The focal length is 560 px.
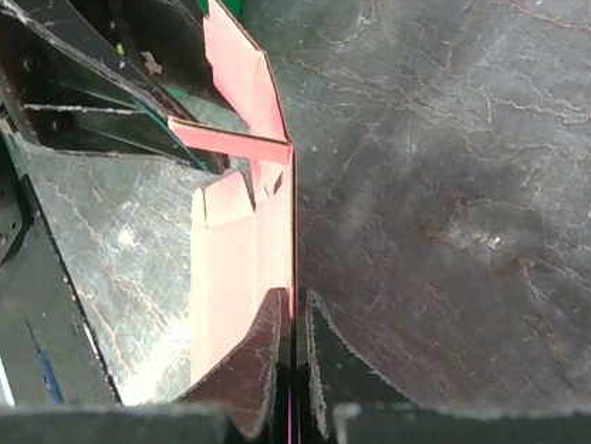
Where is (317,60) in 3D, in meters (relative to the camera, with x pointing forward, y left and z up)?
(0.299, -0.012, 0.086)

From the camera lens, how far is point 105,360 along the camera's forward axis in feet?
1.272

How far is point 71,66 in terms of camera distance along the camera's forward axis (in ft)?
0.699

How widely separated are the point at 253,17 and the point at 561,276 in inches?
8.95

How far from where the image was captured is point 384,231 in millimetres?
261

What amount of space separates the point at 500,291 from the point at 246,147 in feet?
0.461

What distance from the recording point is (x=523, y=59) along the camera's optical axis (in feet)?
0.753

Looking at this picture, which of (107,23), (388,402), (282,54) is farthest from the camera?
(282,54)

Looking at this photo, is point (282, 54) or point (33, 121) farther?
point (282, 54)

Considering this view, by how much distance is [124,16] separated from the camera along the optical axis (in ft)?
0.777

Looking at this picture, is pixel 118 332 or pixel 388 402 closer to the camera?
pixel 388 402

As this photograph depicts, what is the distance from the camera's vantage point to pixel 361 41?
0.925 feet

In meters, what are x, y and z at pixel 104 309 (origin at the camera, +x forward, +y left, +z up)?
(0.395, 0.136, -0.062)

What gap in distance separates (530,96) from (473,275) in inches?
3.03

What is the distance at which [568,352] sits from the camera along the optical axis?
0.674 ft

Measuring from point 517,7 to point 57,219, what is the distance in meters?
0.369

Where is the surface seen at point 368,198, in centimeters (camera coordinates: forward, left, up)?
(26.9, -3.5, 1.1)

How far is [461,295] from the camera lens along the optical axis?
234mm

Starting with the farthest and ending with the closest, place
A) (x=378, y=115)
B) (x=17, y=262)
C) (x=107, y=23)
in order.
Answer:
1. (x=17, y=262)
2. (x=378, y=115)
3. (x=107, y=23)

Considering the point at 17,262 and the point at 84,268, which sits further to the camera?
the point at 17,262

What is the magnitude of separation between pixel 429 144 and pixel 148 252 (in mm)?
205

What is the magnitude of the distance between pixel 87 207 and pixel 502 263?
1.035 ft

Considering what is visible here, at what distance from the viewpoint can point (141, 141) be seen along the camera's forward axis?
0.735 feet
